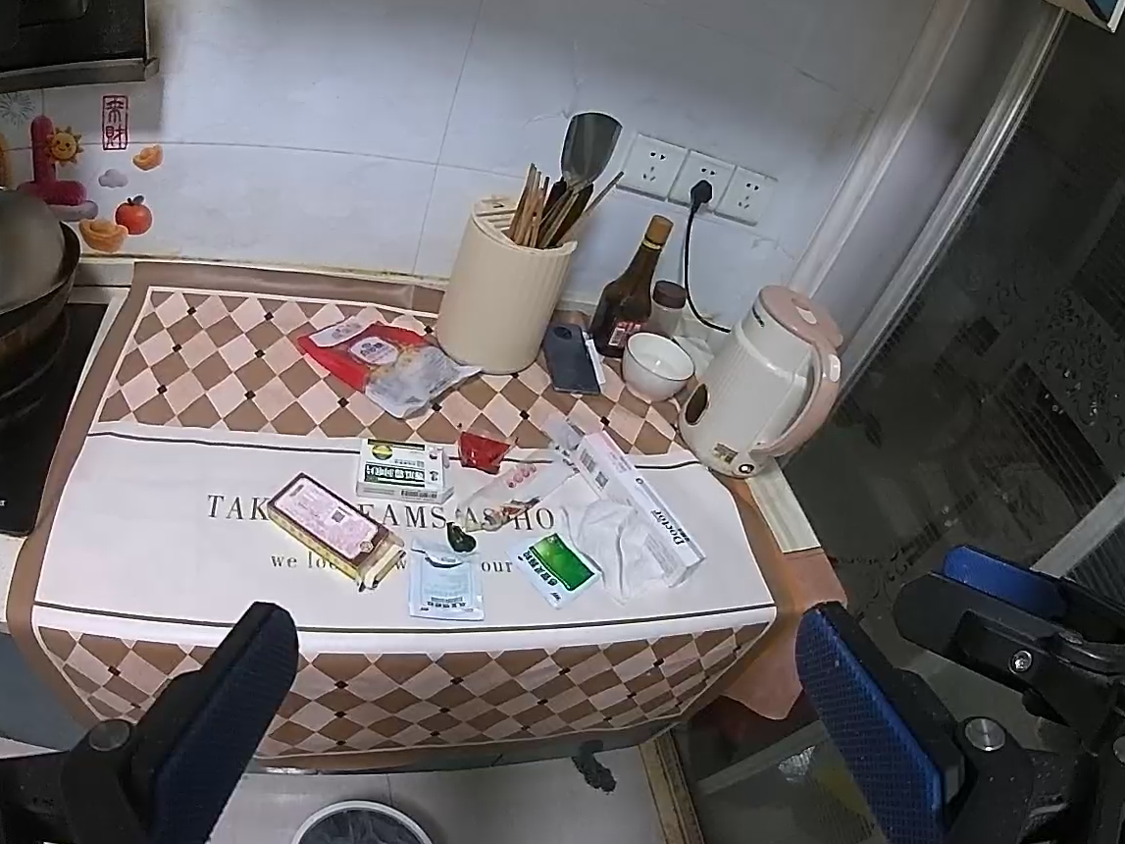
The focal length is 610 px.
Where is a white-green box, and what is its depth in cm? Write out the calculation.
Position in the image: (404, 470)
Opposite edges: (358, 468), (447, 475)
Span in the image = √((447 − 358)² + (475 − 468)²) = 89 px
Physical span ≈ 10.1 cm
Distance = focal length × physical span / span in the image = 610 × 10.1 / 89 = 69.2 cm
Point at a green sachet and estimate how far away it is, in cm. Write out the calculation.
Position in the image: (553, 568)
Opposite edges: (534, 542), (578, 592)
Span in the image = √((578 − 534)² + (592 − 542)²) = 67 px
Physical span ≈ 7.2 cm
Distance = focal length × physical span / span in the image = 610 × 7.2 / 67 = 65.6 cm
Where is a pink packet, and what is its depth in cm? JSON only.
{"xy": [331, 524], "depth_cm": 58.4}
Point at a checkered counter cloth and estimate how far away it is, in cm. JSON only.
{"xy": [198, 352], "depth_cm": 68.3}
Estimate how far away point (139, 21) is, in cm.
44.6
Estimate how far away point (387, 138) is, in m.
0.710
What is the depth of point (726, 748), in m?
1.153
